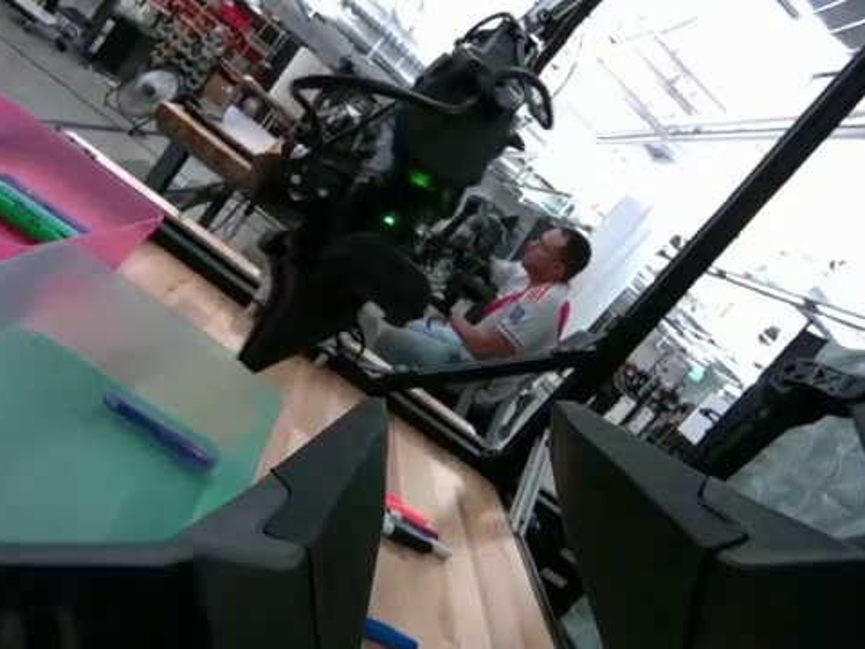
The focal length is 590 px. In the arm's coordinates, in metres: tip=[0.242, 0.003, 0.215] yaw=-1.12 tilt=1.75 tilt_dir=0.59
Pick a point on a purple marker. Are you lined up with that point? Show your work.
Purple marker: pixel (197, 458)
Going straight down, the gripper lands: below the picture
Error right in the picture ≈ -0.070 m
Error up in the picture ≈ 0.292 m
Picture right, in the arm's axes = (cos(yaw), sin(yaw)) = (cos(-1.12), sin(-1.12)) = (0.436, -0.900)
Picture up, in the arm's axes = (-sin(yaw), cos(yaw)) = (0.900, 0.436)
Move = error right · picture right + error up · picture up = -0.070 · (0.436, -0.900) + 0.292 · (0.900, 0.436) = (0.232, 0.190) m
New position = tip + move = (0.242, 0.003) + (0.232, 0.190) = (0.474, 0.193) m
Distance to move = √(0.232² + 0.190²) = 0.300 m
Lined up (within 0.02 m)? 0.300 ≥ 0.02, so no
